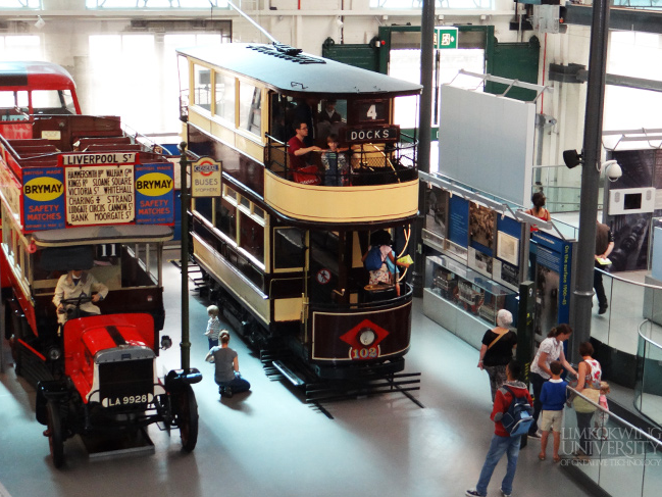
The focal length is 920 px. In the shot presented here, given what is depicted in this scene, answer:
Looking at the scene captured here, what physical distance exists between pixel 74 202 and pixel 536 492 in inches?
232

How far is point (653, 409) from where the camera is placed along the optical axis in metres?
10.6

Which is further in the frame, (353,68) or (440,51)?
(440,51)

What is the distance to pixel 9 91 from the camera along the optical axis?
15875mm

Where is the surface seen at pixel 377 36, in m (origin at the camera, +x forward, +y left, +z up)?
(23.28, -1.19, 5.37)

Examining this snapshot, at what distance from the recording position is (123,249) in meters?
11.8

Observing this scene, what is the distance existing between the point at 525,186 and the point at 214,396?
556 centimetres

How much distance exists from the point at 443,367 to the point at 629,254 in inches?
182

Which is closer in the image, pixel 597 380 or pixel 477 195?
pixel 597 380

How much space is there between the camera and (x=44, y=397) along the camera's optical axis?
1012cm

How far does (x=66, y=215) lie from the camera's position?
33.8ft

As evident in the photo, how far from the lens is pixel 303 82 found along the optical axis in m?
11.3

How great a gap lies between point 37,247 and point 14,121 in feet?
17.4

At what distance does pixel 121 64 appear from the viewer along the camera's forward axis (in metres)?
21.0

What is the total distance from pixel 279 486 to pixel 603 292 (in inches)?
213

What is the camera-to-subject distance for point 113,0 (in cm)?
2081

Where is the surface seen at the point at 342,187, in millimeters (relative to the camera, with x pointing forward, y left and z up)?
(11026, -134, 734)

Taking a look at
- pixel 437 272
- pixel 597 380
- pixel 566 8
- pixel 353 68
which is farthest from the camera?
pixel 566 8

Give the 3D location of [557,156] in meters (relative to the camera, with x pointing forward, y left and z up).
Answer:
(25.03, -6.15, 2.49)

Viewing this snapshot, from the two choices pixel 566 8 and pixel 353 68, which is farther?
pixel 566 8

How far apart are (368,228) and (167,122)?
1163 centimetres

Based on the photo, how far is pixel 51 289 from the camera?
11.1m

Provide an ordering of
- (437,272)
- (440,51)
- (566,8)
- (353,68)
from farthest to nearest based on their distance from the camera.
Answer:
(440,51) → (566,8) → (437,272) → (353,68)
